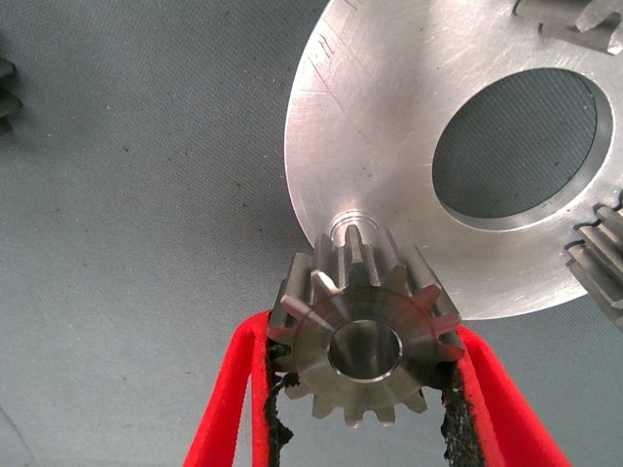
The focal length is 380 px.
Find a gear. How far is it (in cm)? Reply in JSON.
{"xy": [364, 318], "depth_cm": 7.6}
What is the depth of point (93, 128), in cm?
11.6
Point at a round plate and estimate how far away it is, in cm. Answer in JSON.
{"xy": [387, 72], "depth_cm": 10.0}
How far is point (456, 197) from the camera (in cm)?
12.8
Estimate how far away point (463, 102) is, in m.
0.108
